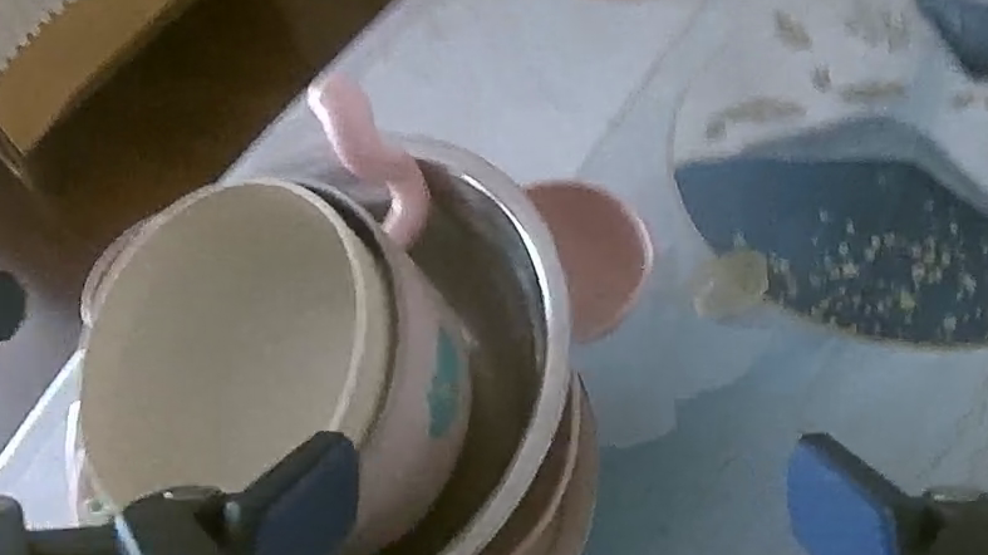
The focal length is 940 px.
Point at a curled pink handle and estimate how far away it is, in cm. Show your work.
Location: (358, 143)
Opposite edges: (323, 80), (422, 229)
Span in the image = √((422 - 323)² + (229 - 80)²) = 179 px
Physical span ≈ 6.0 cm
Depth = focal length · physical span / span in the image = 940 · 6.0 / 179 = 31.5 cm
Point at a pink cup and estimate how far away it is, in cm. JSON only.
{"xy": [421, 369], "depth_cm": 25.8}
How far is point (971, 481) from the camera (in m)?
0.313
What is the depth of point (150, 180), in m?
1.775
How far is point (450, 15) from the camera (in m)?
0.575
